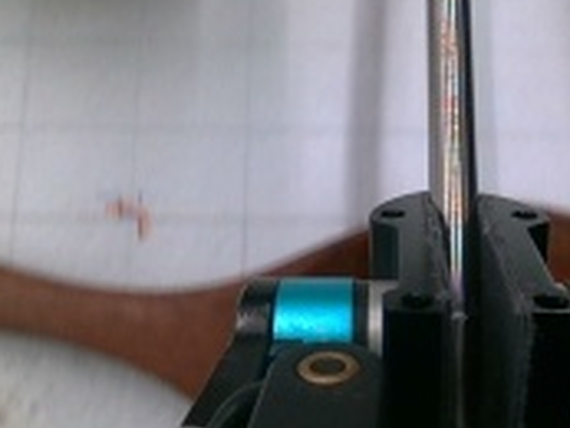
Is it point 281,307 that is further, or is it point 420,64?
point 420,64

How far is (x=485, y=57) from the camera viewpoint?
0.503 feet

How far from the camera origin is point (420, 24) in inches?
6.14

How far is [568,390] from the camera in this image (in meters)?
0.07

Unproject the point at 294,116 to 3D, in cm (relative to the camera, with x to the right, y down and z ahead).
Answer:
(0.3, -2.1, 15.4)

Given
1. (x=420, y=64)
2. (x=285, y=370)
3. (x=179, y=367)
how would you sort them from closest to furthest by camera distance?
(x=285, y=370) < (x=179, y=367) < (x=420, y=64)

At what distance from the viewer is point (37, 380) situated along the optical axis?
148 mm

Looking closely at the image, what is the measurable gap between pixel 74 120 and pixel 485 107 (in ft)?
0.29

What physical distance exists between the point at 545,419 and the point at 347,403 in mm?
25

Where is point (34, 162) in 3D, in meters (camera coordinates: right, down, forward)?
(-0.051, -0.011, 0.157)

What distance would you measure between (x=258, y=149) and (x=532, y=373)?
0.298ft

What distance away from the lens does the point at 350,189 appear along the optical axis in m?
0.15

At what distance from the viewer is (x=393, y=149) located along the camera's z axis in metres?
0.15

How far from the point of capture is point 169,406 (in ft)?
0.48

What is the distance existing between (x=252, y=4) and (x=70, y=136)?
4.8cm

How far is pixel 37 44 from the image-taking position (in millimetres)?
162

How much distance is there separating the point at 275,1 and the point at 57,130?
54 millimetres

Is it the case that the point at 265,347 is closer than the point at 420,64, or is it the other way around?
the point at 265,347

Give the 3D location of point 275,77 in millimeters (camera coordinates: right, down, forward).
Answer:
(-2, -30, 156)

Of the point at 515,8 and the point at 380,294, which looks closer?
the point at 380,294

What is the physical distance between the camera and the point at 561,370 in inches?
2.89

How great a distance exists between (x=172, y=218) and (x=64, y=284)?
0.03m

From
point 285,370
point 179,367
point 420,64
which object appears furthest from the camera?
point 420,64
